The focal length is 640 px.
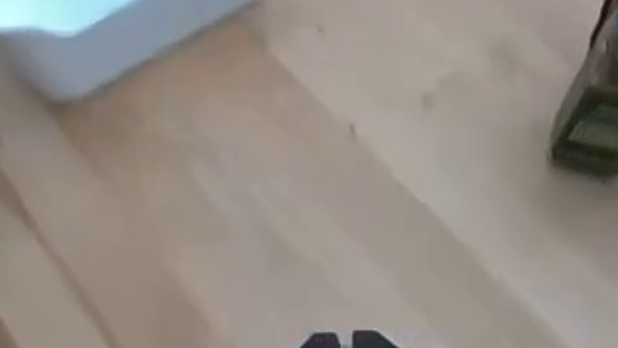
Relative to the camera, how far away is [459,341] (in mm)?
338

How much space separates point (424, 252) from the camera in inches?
14.33

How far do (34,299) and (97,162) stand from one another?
95 millimetres

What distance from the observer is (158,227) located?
378mm

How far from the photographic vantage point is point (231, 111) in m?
0.417

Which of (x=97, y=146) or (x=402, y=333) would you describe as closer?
(x=402, y=333)

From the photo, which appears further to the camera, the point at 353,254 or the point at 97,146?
the point at 97,146

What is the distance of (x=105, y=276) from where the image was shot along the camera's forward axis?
364mm

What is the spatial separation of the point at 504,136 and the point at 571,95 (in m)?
0.044

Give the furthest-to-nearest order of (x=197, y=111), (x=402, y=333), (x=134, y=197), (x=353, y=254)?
(x=197, y=111), (x=134, y=197), (x=353, y=254), (x=402, y=333)

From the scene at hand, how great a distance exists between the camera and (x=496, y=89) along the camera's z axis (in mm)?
416

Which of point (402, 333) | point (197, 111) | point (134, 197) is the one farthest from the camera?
point (197, 111)

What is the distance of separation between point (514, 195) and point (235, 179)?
0.166 metres

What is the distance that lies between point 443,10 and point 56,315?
1.044 ft

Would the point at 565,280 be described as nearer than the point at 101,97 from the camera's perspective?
Yes

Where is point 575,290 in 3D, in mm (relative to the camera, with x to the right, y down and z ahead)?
(146, 64, 350)

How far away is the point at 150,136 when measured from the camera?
0.410 metres

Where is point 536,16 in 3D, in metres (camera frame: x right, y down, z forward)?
(0.150, -0.103, 0.443)

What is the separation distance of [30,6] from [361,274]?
1.014 ft

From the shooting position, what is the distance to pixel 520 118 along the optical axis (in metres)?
0.405

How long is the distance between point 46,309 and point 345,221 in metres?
0.182

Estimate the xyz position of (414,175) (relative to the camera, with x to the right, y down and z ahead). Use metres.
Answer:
(0.063, 0.002, 0.388)

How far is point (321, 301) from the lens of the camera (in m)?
0.352
